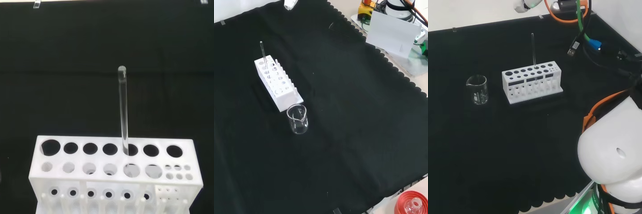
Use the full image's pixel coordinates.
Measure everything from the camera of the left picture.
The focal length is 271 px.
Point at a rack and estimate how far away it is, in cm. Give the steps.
Pixel: (117, 174)
Opposite edges: (29, 174), (200, 174)
Apparent size = 200 − 29 = 171 px
Actual size ≈ 22.5 cm
Depth = focal length × actual size ÷ apparent size = 271 × 22.5 ÷ 171 = 35.7 cm
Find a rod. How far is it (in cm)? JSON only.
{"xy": [123, 109], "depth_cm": 31.1}
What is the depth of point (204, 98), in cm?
56.1
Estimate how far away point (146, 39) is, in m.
0.71
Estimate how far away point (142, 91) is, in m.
0.58
